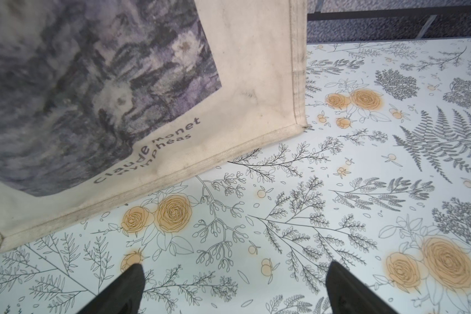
### Does the cream tote bag @ <107, 101> lie on the left-hand or right-hand side of the gripper?
A) left
B) right
A) left

### Looking at the wrist camera feed, what's the up/down separation between the cream tote bag @ <107, 101> and the gripper's pointing line?
A) down 0.069 meters
B) up 0.069 meters
B) up 0.069 meters

### The cream tote bag @ <107, 101>: how far in front of the fingers, along the direction the hand points?
A) 0.370 meters
B) 0.107 meters
C) 0.058 meters
D) 0.199 meters
C) 0.058 meters

